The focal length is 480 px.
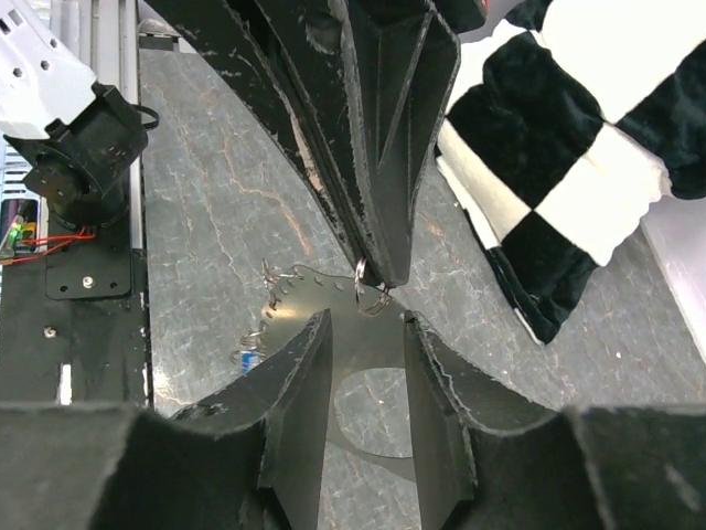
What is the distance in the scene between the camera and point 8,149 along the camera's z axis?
0.483 metres

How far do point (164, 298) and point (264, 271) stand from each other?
10.1 centimetres

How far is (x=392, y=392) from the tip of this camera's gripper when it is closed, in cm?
36.4

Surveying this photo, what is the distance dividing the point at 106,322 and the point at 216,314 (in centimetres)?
9.7

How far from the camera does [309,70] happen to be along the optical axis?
11.0 cm

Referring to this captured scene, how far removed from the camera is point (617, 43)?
0.475 metres

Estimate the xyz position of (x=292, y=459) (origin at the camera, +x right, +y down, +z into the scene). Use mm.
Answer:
(-9, 30, 75)

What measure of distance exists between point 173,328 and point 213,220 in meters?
0.125

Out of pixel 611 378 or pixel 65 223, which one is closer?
pixel 65 223

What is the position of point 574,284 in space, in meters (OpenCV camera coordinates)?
(0.273, 0.024, 0.575)

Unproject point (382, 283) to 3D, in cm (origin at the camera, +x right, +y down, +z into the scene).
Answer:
(1.0, 0.6, 15.3)

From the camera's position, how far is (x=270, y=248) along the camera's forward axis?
0.523m

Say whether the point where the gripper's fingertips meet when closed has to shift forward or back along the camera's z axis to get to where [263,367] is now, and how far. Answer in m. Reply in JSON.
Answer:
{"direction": "back", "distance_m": 0.052}

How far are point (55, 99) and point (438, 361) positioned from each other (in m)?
0.355

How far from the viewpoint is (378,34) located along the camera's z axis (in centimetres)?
13.2

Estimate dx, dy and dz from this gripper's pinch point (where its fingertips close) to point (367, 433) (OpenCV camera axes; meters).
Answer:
(0.010, 0.149, 0.320)

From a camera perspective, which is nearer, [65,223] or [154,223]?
[65,223]

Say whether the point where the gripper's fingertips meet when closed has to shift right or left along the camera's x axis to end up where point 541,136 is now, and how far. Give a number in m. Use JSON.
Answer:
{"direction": "right", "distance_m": 0.204}

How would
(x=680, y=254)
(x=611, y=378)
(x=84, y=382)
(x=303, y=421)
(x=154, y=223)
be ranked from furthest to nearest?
(x=680, y=254) > (x=611, y=378) > (x=154, y=223) > (x=84, y=382) > (x=303, y=421)

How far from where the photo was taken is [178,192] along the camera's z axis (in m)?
0.520

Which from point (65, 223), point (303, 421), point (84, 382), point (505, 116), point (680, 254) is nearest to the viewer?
point (303, 421)

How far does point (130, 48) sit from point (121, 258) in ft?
0.928

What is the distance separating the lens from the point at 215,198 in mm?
530

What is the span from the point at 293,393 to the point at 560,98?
1.679 feet

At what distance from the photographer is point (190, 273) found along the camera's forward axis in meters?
0.487

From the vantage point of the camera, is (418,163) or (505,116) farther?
(505,116)

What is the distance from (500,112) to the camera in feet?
1.756
